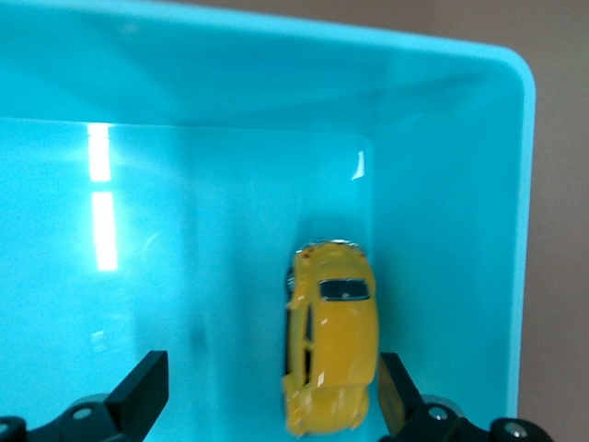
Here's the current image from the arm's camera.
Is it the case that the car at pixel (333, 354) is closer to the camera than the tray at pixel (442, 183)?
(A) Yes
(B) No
(B) No
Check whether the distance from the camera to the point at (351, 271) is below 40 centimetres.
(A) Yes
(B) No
(A) Yes
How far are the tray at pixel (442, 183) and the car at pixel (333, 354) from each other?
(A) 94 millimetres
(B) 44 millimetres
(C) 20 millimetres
(A) 94 millimetres
